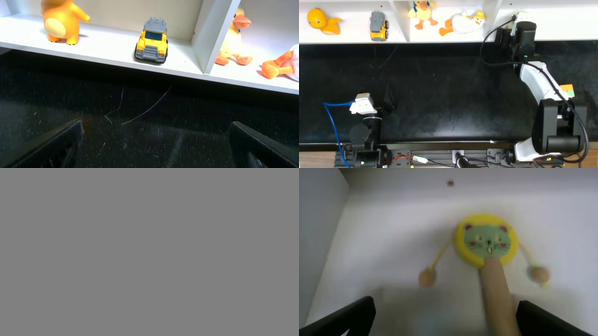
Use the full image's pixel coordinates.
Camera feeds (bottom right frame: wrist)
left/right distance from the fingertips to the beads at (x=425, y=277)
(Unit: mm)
18 left
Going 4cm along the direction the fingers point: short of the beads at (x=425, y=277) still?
nope
